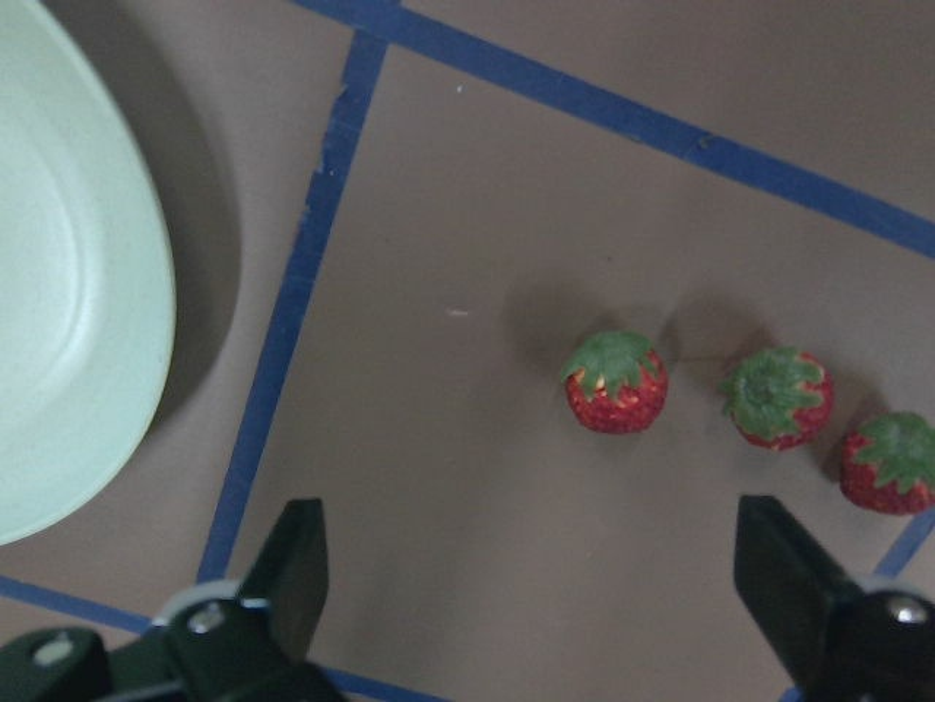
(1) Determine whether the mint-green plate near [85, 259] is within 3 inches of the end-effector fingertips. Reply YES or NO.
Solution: NO
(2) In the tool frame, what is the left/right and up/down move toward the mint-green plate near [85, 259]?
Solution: Move 12.9 centimeters to the left and 5.5 centimeters up.
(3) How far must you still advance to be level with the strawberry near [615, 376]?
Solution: 4.7 centimeters.
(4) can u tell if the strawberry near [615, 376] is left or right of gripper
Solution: Right, that's it.
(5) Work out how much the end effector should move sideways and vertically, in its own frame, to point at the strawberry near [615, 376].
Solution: The in-plane displacement from the gripper axis to the strawberry near [615, 376] amounts to 2.7 centimeters to the right and 2.1 centimeters up.
